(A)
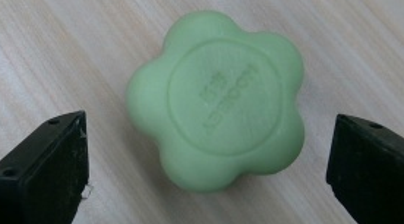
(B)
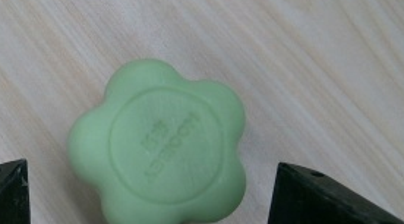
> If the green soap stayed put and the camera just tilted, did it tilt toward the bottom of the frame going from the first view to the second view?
no
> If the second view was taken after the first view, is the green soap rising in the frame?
no
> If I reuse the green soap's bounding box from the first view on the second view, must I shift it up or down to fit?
down
